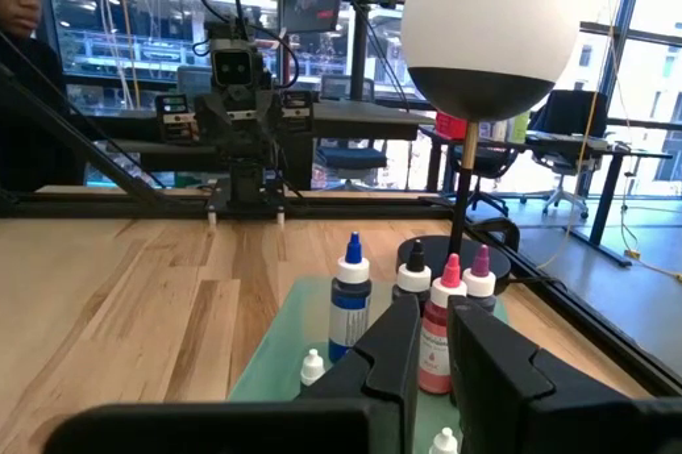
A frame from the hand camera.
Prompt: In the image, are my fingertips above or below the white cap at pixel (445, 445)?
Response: above

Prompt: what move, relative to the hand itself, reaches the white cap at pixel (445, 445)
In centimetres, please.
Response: 2.0 centimeters right, 15.1 centimeters down, 10.1 centimeters forward

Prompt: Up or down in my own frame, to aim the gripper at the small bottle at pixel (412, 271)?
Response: down

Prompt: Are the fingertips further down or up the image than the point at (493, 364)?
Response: up

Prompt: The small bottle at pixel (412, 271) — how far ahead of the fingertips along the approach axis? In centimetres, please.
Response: 22.3 centimeters

